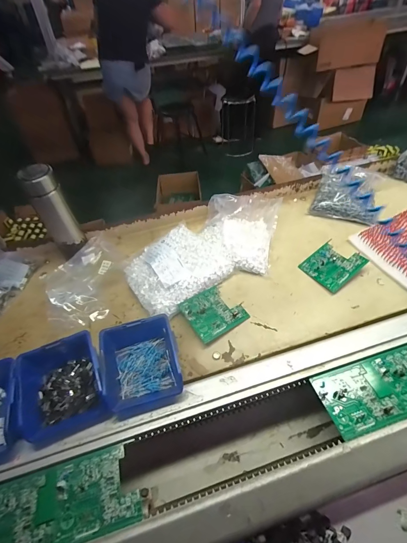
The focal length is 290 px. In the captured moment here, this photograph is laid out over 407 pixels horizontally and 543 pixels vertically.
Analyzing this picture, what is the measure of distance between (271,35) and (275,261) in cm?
202.3

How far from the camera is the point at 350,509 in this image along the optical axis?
0.386 m

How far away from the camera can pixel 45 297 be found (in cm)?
57.0

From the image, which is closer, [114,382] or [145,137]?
[114,382]

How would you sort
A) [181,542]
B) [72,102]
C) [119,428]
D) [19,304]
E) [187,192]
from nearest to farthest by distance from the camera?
[181,542] < [119,428] < [19,304] < [187,192] < [72,102]

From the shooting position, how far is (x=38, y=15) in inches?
61.57

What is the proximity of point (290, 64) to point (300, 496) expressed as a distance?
2732 mm

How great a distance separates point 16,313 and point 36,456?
0.272m

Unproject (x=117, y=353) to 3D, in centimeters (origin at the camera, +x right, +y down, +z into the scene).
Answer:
(-15.0, 14.3, 49.5)

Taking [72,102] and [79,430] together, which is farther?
[72,102]

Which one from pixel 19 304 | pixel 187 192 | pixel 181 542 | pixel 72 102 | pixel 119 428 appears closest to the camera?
pixel 181 542

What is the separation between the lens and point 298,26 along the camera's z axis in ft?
7.104

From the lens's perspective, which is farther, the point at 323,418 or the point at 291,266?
the point at 291,266

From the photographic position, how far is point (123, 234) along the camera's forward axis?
674 mm

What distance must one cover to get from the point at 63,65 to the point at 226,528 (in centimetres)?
221.9

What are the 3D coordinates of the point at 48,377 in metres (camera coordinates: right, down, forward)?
(-0.262, 0.178, 0.481)

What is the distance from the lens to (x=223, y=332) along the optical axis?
530 millimetres

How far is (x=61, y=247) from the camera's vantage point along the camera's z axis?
0.584 meters

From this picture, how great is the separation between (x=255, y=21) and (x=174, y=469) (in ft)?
7.682

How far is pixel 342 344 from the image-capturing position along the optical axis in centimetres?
49.7

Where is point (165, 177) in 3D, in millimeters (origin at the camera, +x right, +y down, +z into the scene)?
(-202, -493, 1499)

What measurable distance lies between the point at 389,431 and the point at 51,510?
1.544ft

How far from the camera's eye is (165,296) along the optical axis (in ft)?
1.825
